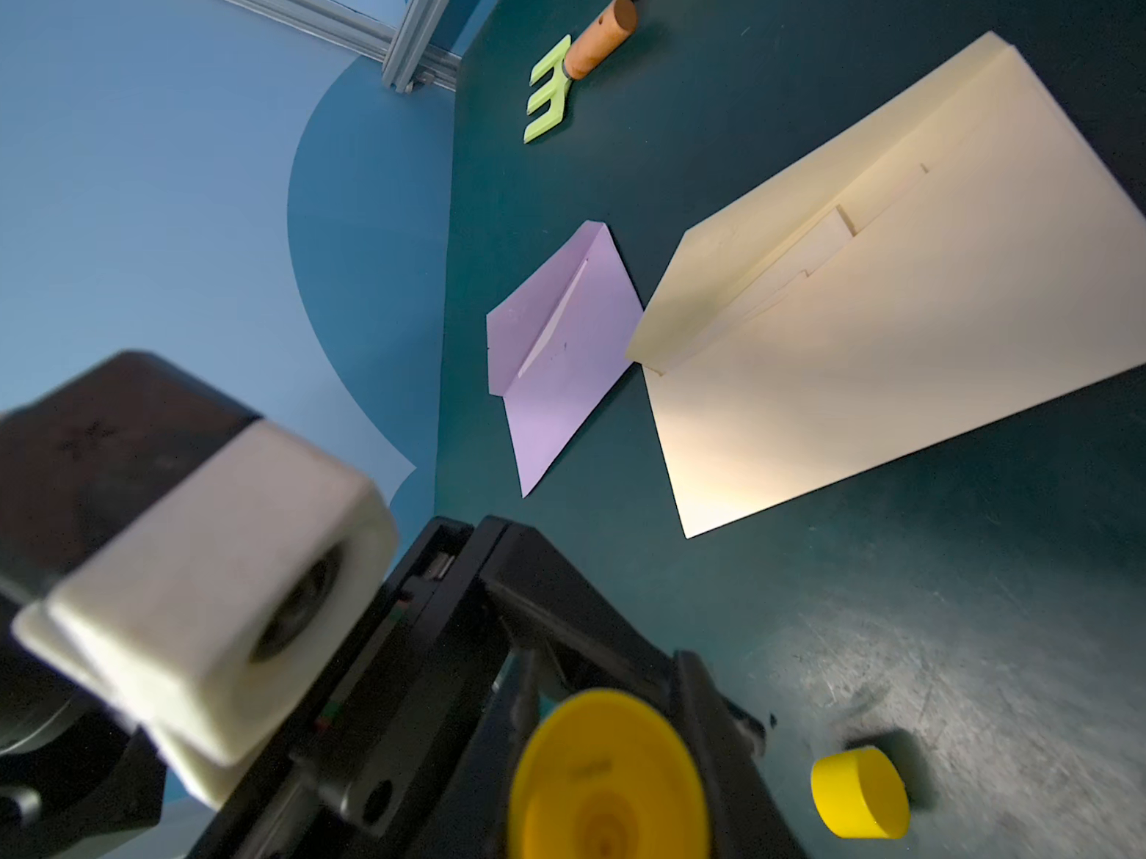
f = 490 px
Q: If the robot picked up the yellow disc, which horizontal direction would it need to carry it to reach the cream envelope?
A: right
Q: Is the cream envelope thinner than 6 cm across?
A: no
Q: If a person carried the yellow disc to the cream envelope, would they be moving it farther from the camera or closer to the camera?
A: farther
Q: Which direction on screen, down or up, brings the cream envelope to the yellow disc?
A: down
